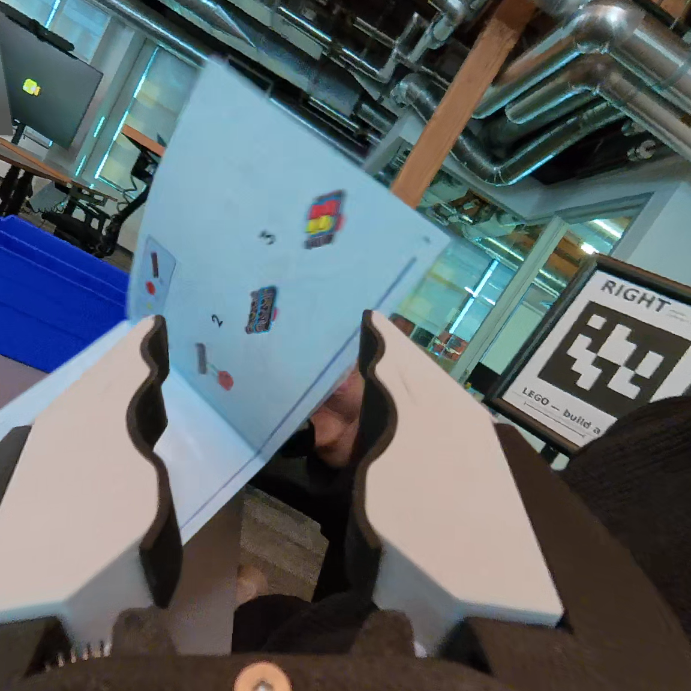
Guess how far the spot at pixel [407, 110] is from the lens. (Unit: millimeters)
4569
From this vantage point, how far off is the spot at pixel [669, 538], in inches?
10.4
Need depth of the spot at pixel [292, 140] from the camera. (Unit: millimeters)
168
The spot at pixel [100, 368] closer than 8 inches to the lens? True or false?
true
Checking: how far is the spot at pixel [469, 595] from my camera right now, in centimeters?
6.6
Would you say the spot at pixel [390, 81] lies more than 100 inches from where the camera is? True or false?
true
